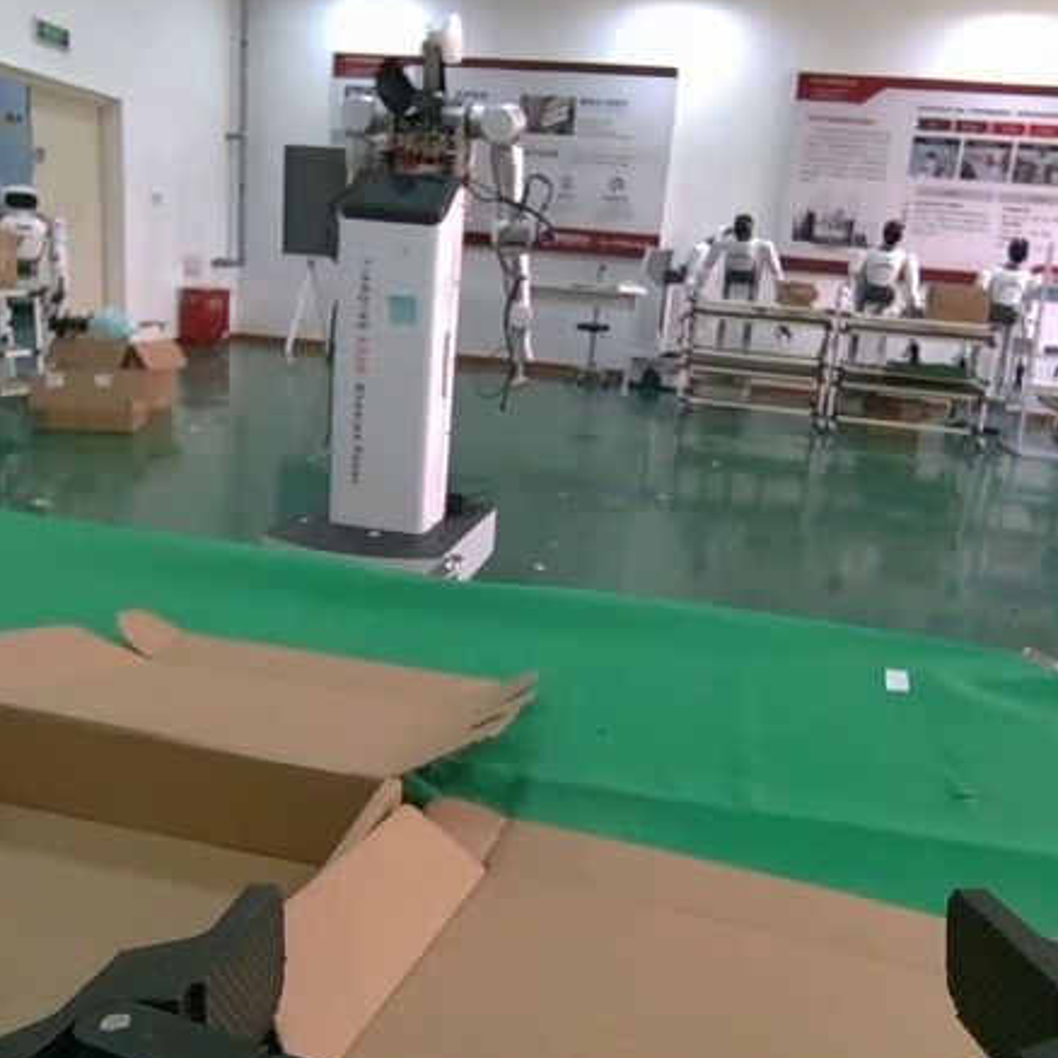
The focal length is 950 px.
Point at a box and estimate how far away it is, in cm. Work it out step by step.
Pixel: (100, 385)
Edges: (32, 384), (175, 384)
Apparent size = 175 - 32 = 143 px
True size ≈ 72.4 cm
Distance = focal length · true size / apparent size = 950 · 72.4 / 143 = 481.0 cm
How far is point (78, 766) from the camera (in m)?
0.470
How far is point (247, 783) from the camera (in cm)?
45.2
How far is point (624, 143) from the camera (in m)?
6.442
